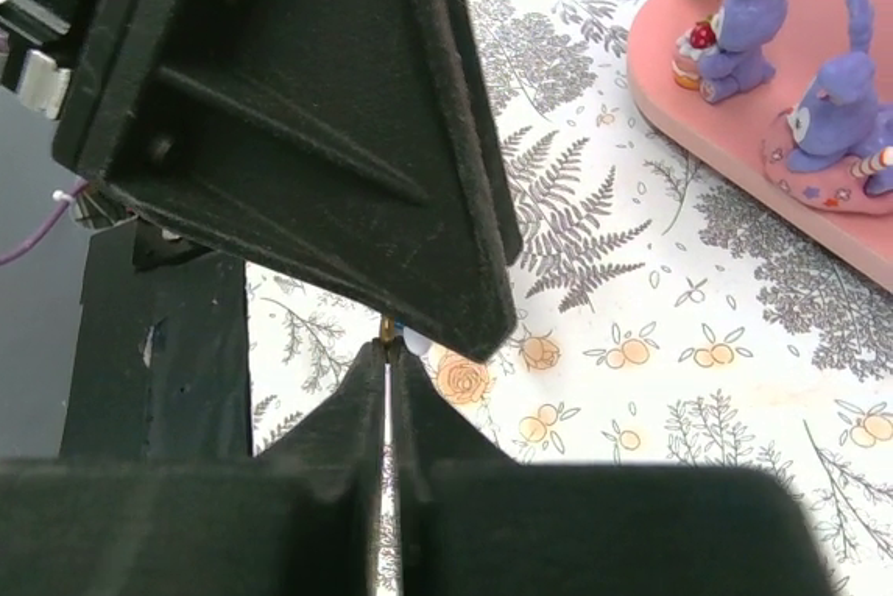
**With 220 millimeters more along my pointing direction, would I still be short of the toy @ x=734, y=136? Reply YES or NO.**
NO

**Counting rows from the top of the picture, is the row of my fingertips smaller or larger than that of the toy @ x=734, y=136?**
larger

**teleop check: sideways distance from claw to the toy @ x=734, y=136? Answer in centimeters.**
16.9 centimeters to the right

